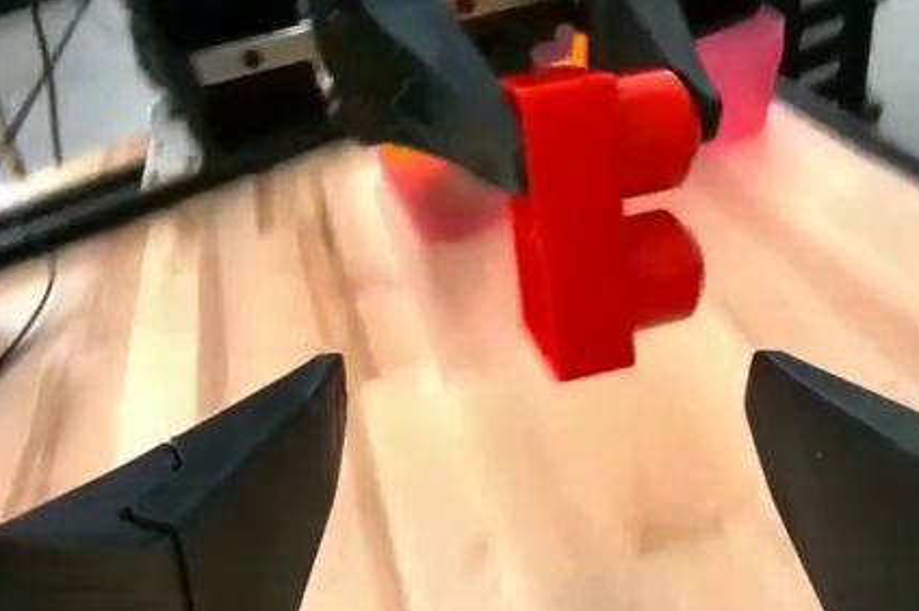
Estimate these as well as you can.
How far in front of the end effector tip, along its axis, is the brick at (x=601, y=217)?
About 2.6 cm, forward only.

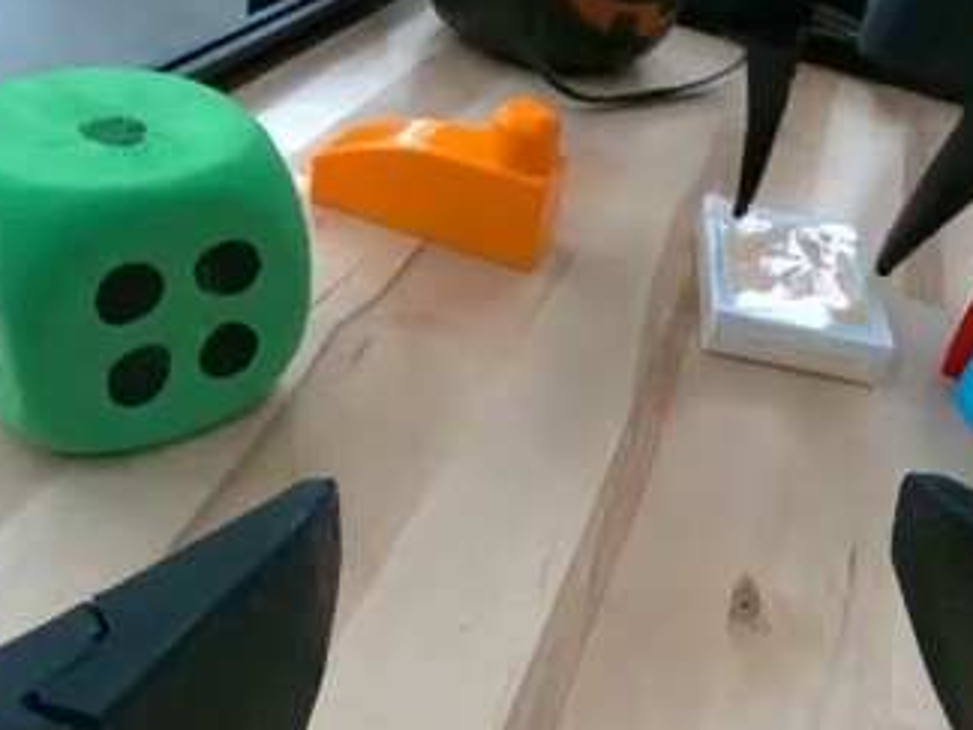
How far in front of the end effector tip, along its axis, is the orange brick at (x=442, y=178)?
About 26.1 cm, forward only.

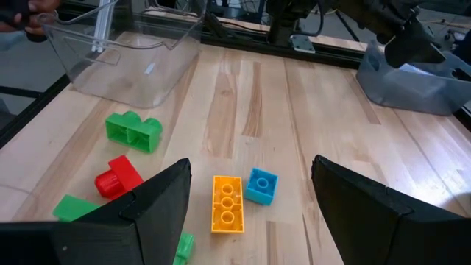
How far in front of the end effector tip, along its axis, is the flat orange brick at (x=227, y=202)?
About 11.8 cm, forward only.

